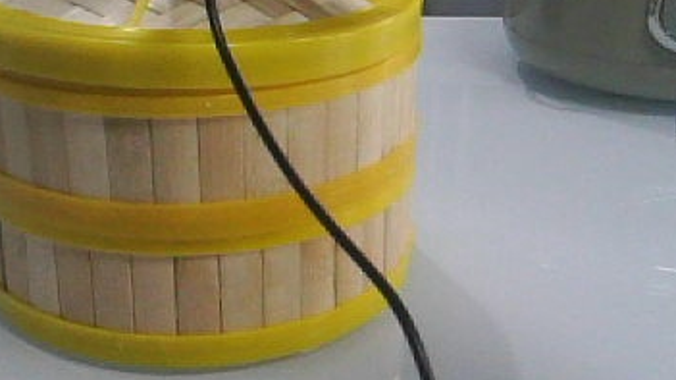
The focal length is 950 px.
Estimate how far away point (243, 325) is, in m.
0.395
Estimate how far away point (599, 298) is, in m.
0.463
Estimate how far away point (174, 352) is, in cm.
39.5
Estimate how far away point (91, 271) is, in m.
0.390
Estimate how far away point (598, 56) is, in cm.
67.8
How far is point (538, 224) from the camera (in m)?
0.533
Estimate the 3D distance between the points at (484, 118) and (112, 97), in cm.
39.9
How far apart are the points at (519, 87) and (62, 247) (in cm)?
47.7
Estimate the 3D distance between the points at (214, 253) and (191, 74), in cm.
7.6
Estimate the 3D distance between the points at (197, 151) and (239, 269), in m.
0.055
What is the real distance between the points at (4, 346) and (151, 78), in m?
0.151
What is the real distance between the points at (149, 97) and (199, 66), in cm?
2.3
